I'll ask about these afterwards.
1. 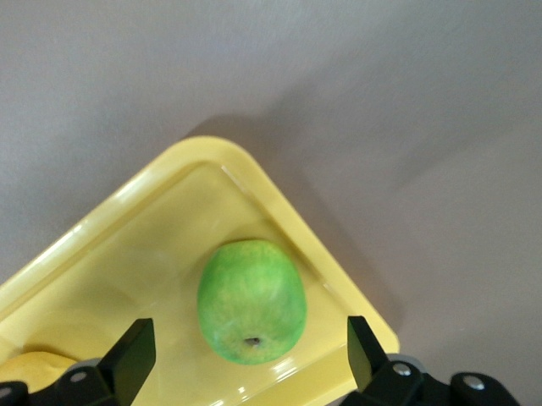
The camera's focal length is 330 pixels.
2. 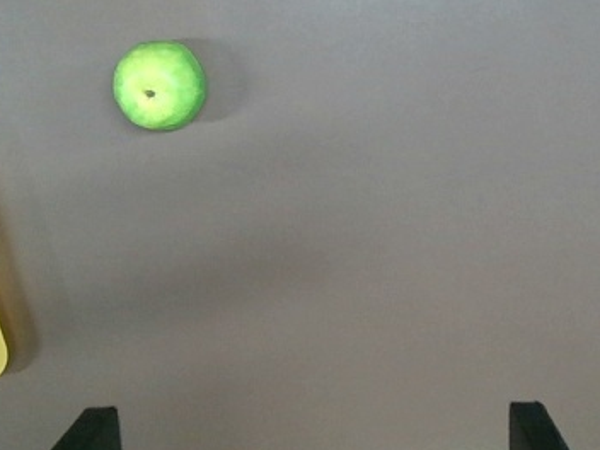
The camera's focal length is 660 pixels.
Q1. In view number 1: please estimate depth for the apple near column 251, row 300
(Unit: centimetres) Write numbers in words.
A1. twenty centimetres

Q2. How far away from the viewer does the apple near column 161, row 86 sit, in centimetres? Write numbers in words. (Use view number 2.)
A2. fifty-six centimetres

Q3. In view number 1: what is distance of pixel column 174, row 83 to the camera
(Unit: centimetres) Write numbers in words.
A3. twenty-one centimetres

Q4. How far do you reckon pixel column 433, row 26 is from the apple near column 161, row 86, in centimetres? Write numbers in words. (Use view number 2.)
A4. twenty-six centimetres

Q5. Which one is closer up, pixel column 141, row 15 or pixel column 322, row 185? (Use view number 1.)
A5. pixel column 141, row 15

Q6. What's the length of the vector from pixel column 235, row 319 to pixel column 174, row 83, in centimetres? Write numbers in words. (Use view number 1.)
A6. fifteen centimetres

